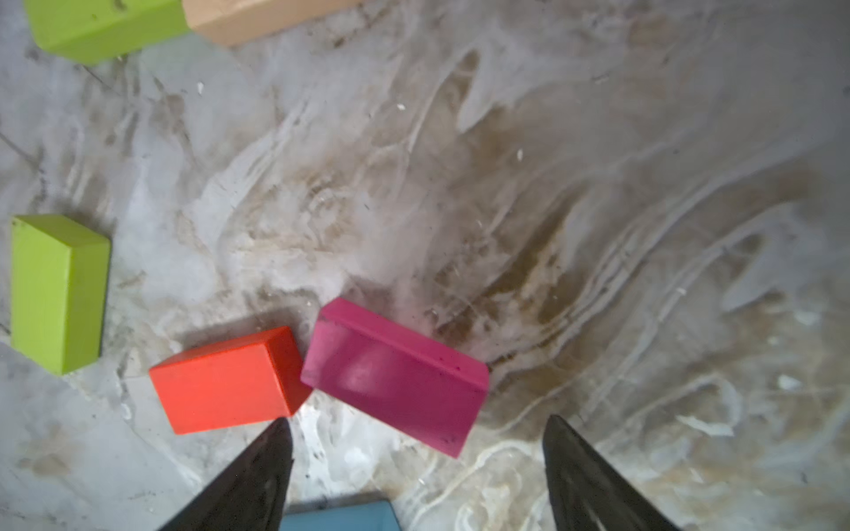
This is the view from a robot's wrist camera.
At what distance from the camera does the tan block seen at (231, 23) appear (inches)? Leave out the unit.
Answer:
3.5
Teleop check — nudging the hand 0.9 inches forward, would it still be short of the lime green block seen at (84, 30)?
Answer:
yes
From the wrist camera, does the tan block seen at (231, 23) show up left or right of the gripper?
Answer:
left
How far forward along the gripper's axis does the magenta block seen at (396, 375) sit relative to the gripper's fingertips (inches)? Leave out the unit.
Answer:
0.3
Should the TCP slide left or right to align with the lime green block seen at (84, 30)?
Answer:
left
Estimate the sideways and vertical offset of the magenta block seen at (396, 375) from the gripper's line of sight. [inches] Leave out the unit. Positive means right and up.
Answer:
(-0.3, +0.6)
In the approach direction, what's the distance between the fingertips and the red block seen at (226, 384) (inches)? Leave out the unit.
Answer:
0.8
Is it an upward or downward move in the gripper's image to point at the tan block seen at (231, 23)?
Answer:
up
